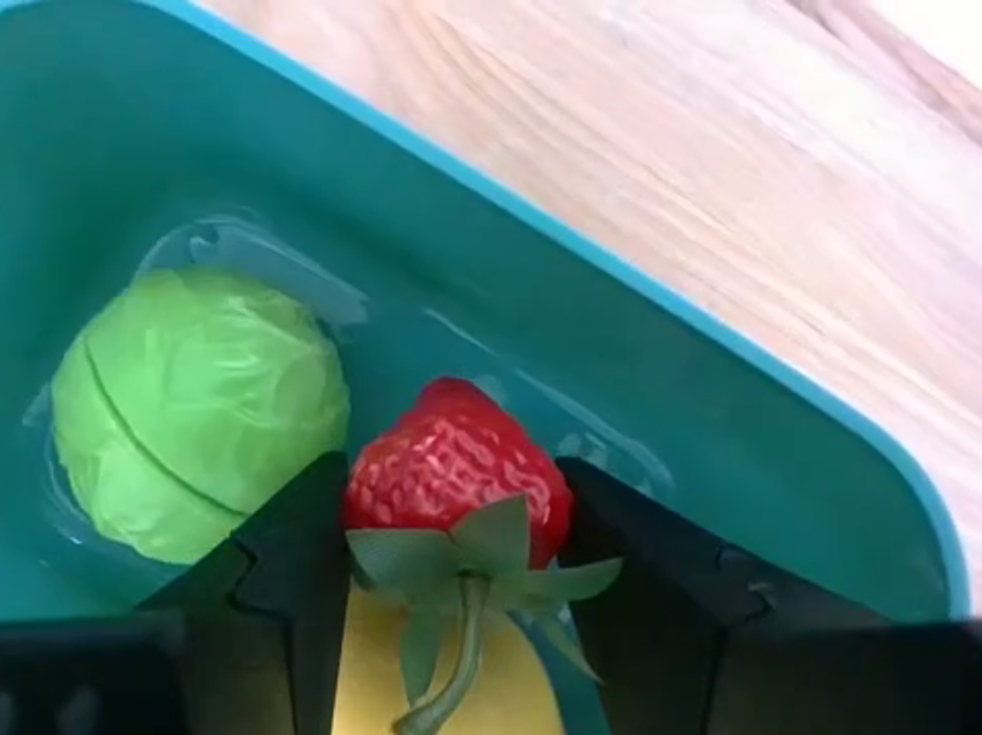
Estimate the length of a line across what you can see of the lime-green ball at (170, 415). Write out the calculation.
Physical size ~ 4.9 cm
Opposite edges: (72, 493), (307, 309)
Size in pixels = sqrt((307 - 72)**2 + (493 - 309)**2) = 298 px
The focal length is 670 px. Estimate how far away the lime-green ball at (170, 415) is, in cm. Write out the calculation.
Depth = focal length * physical size / size in pixels = 670 * 4.9 / 298 = 11.0 cm
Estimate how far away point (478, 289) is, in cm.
12.2
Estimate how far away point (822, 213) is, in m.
0.14
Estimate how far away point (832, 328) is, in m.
0.14
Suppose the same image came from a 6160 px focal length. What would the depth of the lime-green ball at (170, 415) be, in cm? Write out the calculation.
Depth = focal length * physical size / size in pixels = 6160 * 4.9 / 298 = 101.3 cm
